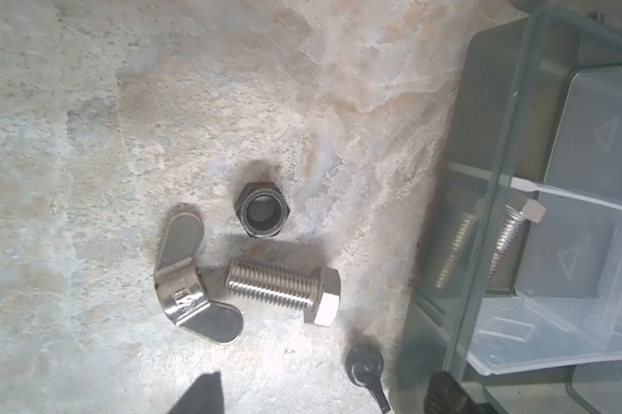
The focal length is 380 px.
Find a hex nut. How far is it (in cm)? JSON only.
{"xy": [260, 210], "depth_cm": 17.0}
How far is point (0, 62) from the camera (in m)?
0.132
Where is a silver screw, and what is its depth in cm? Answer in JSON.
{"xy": [282, 289], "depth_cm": 16.6}
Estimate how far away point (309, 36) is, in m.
0.165
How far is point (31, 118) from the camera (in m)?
0.138
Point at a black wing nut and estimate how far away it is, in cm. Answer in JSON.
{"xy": [365, 367], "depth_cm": 20.1}
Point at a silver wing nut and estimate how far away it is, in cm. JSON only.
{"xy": [186, 276], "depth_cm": 15.2}
